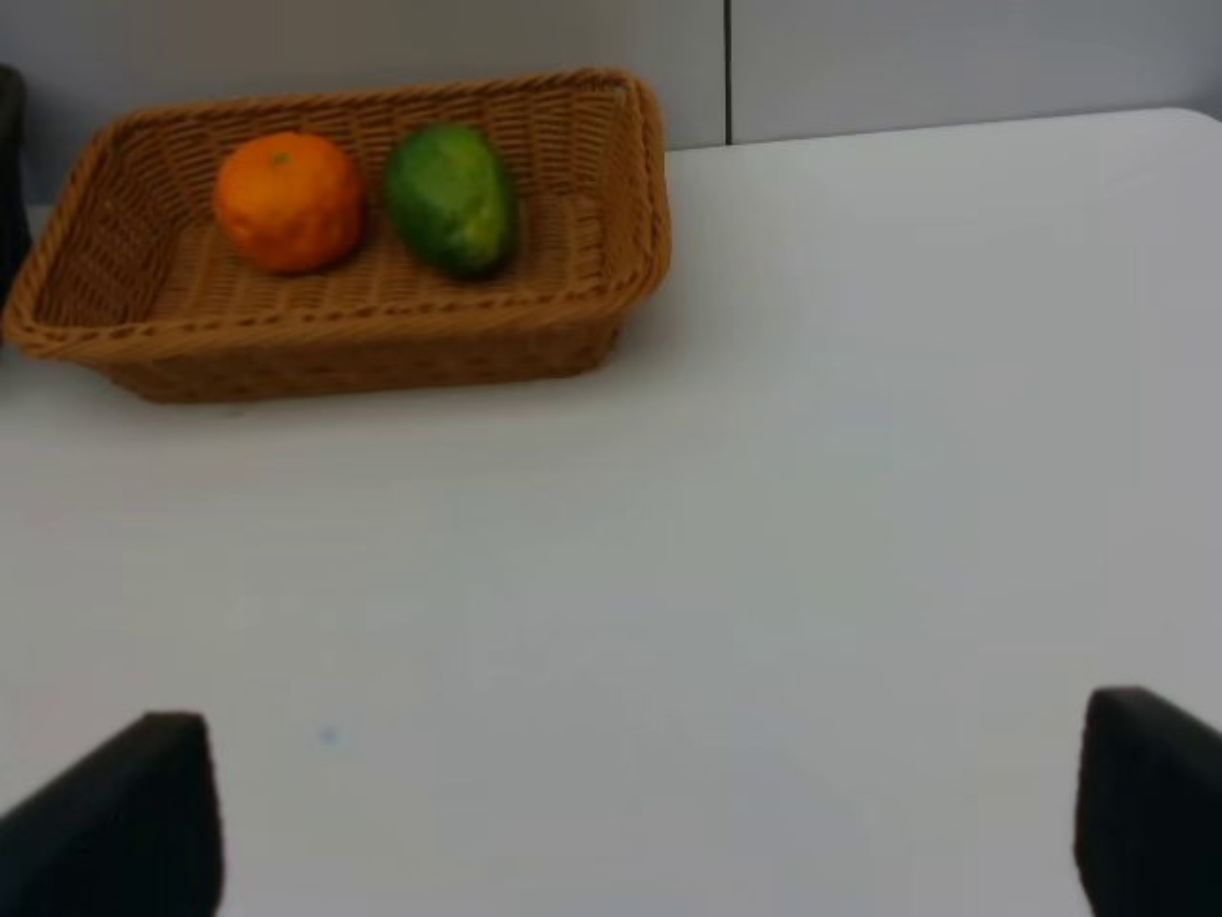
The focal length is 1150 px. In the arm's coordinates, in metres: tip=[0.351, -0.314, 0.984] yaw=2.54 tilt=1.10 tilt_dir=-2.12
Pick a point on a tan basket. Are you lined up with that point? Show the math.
Tan basket: pixel (115, 335)
Going straight down, the gripper lands: below the image
Error right in the image ≈ -0.230 m
Error up in the image ≈ 0.304 m
Image right, in the arm's axes = (cos(yaw), sin(yaw)) = (cos(2.54), sin(2.54)) = (-0.824, 0.566)
Image up, in the arm's axes = (-sin(yaw), cos(yaw)) = (-0.566, -0.824)
Move = error right × image right + error up × image up = -0.230 × (-0.824, 0.566) + 0.304 × (-0.566, -0.824) = (0.017, -0.381) m
Target = tip + move = (0.351, -0.314) + (0.017, -0.381) = (0.368, -0.695) m
Length of the move = √(0.017² + (-0.381)²) = 0.381 m
Lined up (within 0.02 m)? 0.381 ≥ 0.02, so no
